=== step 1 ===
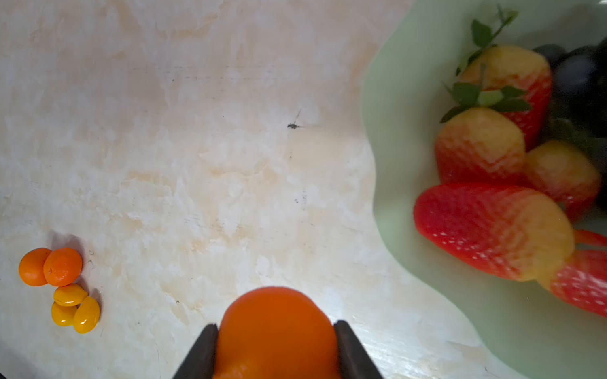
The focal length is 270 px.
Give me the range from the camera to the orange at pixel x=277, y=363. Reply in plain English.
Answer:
About 7.3 cm from the camera.
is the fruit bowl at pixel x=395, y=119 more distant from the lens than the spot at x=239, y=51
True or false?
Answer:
False.
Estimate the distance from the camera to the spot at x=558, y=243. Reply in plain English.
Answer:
About 12.4 cm.
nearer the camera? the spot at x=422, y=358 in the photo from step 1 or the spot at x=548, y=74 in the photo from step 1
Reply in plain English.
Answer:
Looks like the spot at x=548, y=74 in the photo from step 1.
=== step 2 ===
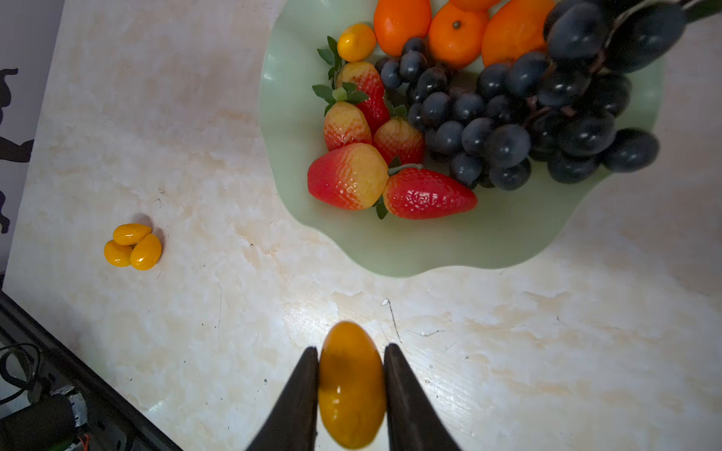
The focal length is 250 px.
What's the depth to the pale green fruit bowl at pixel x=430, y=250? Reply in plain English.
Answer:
Close to 15.1 cm.
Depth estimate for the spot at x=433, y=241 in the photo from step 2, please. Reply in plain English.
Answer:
Roughly 15.4 cm.
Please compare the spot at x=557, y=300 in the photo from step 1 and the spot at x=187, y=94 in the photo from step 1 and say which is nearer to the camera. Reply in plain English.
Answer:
The spot at x=557, y=300 in the photo from step 1, it seems.
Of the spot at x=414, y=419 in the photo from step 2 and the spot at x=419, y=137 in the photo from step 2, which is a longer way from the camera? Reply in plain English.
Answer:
It's the spot at x=419, y=137 in the photo from step 2.
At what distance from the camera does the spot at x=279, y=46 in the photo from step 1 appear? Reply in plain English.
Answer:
22.8 cm from the camera.
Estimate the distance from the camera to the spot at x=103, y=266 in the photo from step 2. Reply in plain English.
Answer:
About 33.0 cm from the camera.
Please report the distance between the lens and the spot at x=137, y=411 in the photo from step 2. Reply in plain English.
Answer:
Close to 30.6 cm.
